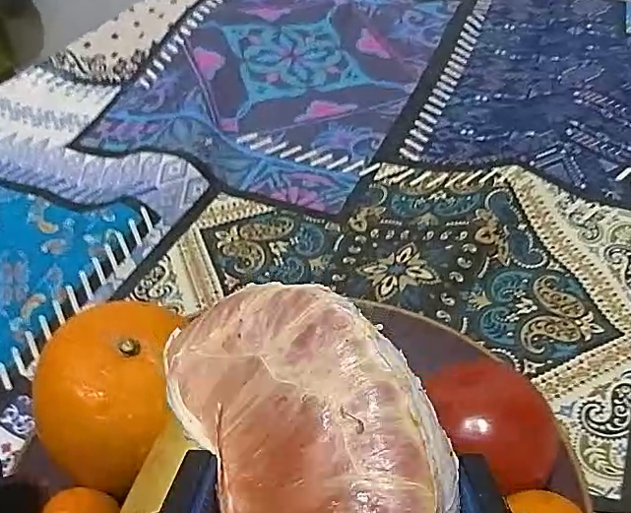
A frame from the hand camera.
(1) Is the surface at (x=397, y=241) nearer to the point the photo was taken from than the surface at (x=323, y=178)?
A: No B: Yes
Solution: B
(2) Is the surface at (x=103, y=66) nearer to the point the photo was taken from than the surface at (x=560, y=94)?
A: Yes B: No
Solution: B
(3) Is the surface at (x=445, y=36) nearer to the point the photo was taken from than the surface at (x=526, y=466)?
A: Yes B: No
Solution: B
(4) Does the surface at (x=42, y=427) lie beyond 130 mm of the camera?
A: Yes B: No
Solution: A
